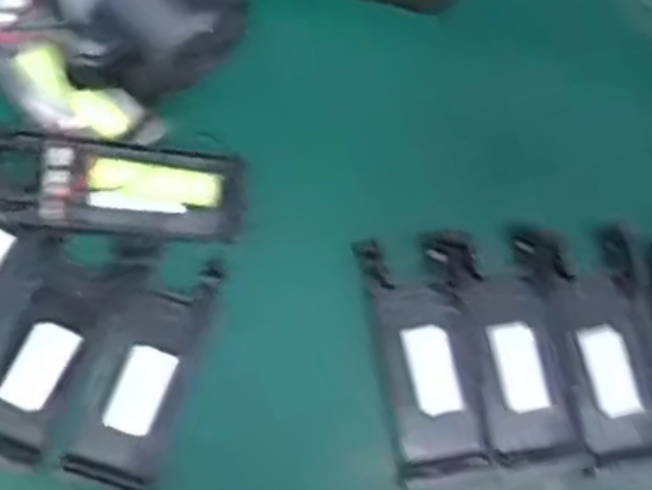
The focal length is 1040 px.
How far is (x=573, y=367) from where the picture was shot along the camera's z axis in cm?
44.6

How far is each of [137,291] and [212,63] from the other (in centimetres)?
10.1

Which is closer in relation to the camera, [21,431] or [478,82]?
[21,431]

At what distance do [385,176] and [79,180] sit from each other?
5.16 inches

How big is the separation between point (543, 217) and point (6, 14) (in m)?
0.243

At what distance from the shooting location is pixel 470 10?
47.6 centimetres

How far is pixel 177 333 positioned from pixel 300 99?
11.6 centimetres

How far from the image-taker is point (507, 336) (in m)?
0.446

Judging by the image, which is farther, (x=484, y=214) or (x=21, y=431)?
(x=484, y=214)

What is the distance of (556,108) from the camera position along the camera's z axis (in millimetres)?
468

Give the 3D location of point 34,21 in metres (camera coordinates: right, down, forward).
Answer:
(-0.121, -0.092, 0.431)

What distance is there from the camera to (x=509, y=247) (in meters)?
0.456

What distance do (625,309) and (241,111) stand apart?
188mm

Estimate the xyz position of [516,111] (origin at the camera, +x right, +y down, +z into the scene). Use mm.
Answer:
(85, -60, 469)

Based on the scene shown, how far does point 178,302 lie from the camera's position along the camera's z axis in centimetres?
43.5

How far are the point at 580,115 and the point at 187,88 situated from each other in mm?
174

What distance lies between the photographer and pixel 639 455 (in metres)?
0.436

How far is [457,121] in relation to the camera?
0.464 meters

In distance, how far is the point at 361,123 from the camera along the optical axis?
0.459m

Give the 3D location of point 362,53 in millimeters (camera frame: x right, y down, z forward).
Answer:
(16, -85, 466)
